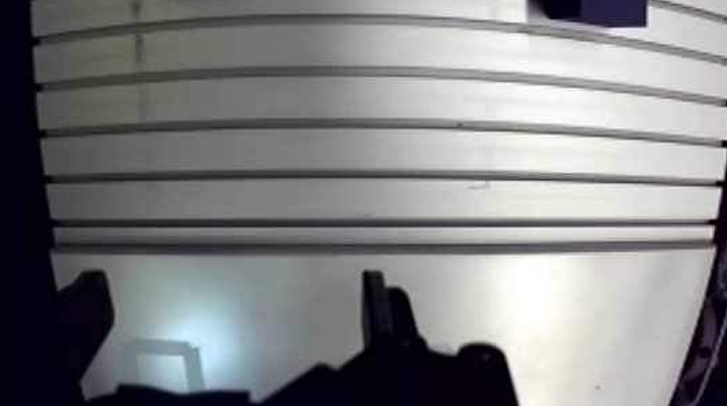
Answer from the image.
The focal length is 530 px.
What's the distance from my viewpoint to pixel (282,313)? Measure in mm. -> Close to 537 mm.
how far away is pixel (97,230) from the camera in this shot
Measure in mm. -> Depth: 508 mm.
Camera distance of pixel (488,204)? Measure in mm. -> About 531 mm from the camera.
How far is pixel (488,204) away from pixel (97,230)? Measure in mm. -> Best guess: 414 mm.
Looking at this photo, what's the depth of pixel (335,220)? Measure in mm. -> Roughly 527 mm from the viewpoint.
